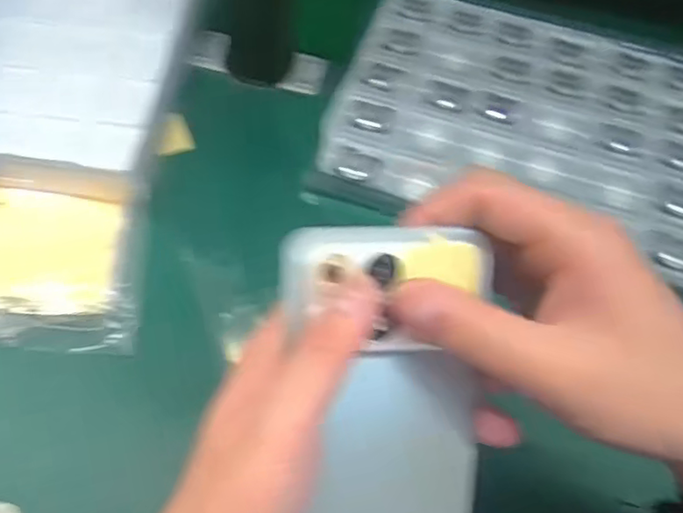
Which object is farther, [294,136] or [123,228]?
[294,136]

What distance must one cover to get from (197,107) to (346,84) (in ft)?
0.374

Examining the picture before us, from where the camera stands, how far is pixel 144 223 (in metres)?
0.402

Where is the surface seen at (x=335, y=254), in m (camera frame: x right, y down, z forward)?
(-0.003, 0.000, 0.215)

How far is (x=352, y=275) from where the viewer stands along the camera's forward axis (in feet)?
0.703

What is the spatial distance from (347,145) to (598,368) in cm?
28.0

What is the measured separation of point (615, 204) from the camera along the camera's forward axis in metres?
0.452

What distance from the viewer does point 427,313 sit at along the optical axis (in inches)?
8.35

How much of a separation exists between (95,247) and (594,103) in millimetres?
385

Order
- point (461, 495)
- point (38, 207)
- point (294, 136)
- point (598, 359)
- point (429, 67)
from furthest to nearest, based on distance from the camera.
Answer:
point (429, 67)
point (294, 136)
point (38, 207)
point (461, 495)
point (598, 359)

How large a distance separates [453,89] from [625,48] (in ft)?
0.471

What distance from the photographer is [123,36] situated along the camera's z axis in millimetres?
443

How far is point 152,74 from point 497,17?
28.5 centimetres

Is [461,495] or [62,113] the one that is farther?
[62,113]

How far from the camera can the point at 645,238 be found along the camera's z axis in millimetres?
455

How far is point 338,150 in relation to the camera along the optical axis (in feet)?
1.473

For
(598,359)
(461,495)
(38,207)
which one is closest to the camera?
(598,359)

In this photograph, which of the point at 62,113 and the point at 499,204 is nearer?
the point at 499,204

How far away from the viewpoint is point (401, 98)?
0.482 meters

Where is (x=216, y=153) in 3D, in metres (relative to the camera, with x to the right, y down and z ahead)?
(-0.094, -0.076, 0.452)

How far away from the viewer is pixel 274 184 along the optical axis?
44.3 cm

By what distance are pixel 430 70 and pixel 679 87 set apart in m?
0.195

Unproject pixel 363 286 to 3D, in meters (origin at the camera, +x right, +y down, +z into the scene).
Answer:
(0.006, 0.010, 0.211)
